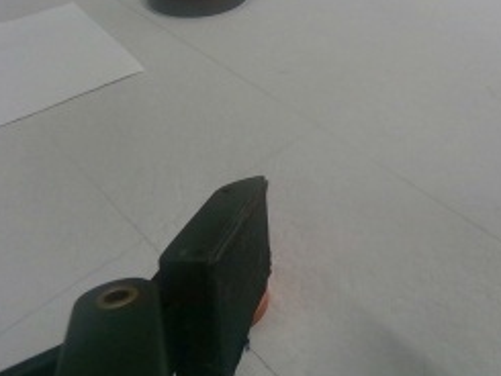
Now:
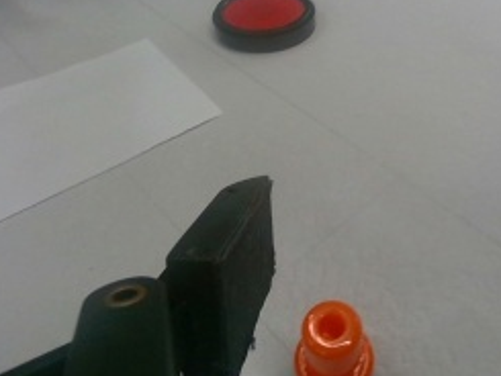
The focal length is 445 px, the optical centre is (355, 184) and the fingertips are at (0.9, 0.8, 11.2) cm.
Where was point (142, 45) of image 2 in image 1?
[67, 8]
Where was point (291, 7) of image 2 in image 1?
out of view
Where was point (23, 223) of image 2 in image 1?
out of view
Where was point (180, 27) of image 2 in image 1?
out of view
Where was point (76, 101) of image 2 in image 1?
out of view
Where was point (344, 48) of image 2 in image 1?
[276, 13]
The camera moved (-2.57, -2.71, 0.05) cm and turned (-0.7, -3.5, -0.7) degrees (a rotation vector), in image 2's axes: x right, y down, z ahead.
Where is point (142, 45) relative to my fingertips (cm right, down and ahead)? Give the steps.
In image 1: (67, 8)
Lens distortion: small
With the camera's turn undone = (67, 8) rotated by (0.7, 3.5, 0.7) degrees = (105, 5)
Parallax in y = 5 - 45 = -40 px
Pixels from centre = 5 - 184 = -179 px
Depth = (focal length · move down - pixels from centre · move ahead) / parallax = (445 · (-2.71) - (-179) · 0.05) / (-40) = (-1205.95 - (-8.95)) / (-40) = -1197 / (-40) = 29.9 cm
Right of the camera = (x - centre x) · depth / focal length = (142 - 355) · 29.9 / 445 = -14.3 cm
Down from the camera = (y - centre y) · depth / focal length = (45 - 184) · 29.9 / 445 = -9.3 cm
From the fingertips = (right, down, depth) - fingertips = (-14.3, -9.3, 29.9) - (0.9, 0.8, 11.2) = (-15.2, -10.1, 18.7) cm
Between the fingers? no
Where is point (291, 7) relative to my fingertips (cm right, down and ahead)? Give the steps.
In image 1: out of view, so can't triangulate
Estimated depth ≈ 30.2 cm
Right of the camera = (x - centre x) · depth / focal length = (291 - 355) · 30.2 / 445 = -4.3 cm
Down from the camera = (y - centre y) · depth / focal length = (7 - 184) · 30.2 / 445 = -12.0 cm
From the fingertips = (right, down, depth) - fingertips = (-4.3, -12.0, 30.2) - (0.9, 0.8, 11.2) = (-5.2, -12.8, 19.0) cm
Between the fingers? no
